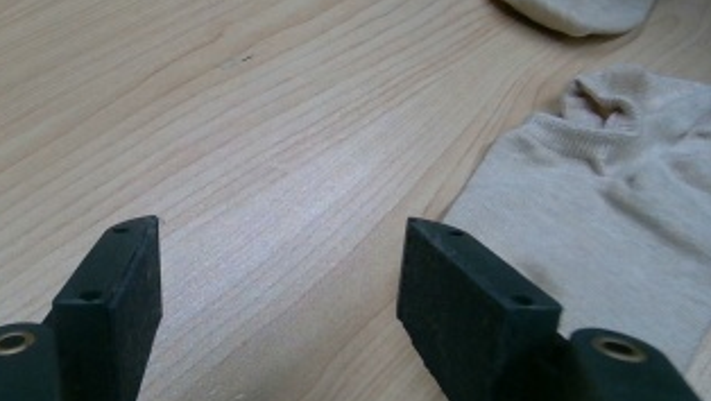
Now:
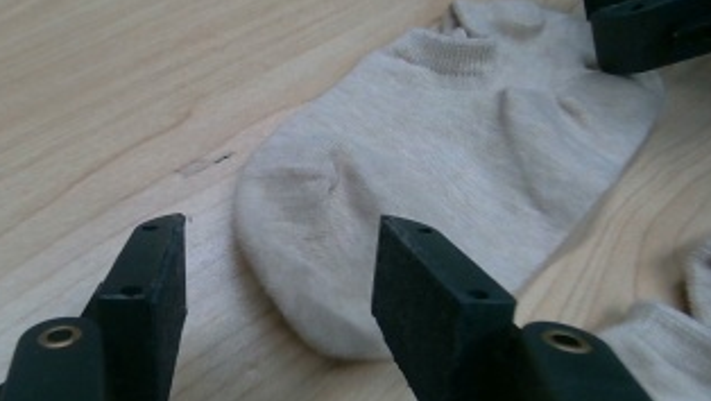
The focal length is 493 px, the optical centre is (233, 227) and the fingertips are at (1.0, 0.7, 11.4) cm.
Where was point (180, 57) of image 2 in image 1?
[210, 1]
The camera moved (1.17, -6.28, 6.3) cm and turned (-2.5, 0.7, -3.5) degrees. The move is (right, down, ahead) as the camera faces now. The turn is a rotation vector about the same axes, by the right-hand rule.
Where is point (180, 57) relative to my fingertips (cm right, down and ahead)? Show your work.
Same point in image 1: (210, 1)
Lens distortion: small
With the camera's turn undone = (210, 1) rotated by (2.5, -0.7, 3.5) degrees = (218, -27)
Disparity in y = -27 − 57 = -84 px
Pixels from centre = -27 − 227 = -254 px
Depth = (focal length × move down − pixels from centre × move ahead) / disparity = (493 × (-6.28) − (-254) × 6.3) / (-84) = (-3096.04 − (-1600.2)) / (-84) = -1495.84 / (-84) = 17.8 cm
Right of the camera = (x − centre x) × depth / focal length = (180 − 233) × 17.8 / 493 = -1.9 cm
Down from the camera = (y − centre y) × depth / focal length = (57 − 227) × 17.8 / 493 = -6.1 cm
From the fingertips = (right, down, depth) − fingertips = (-1.9, -6.1, 17.8) − (1.0, 0.7, 11.4) = (-2.9, -6.8, 6.4) cm
Between the fingers? no
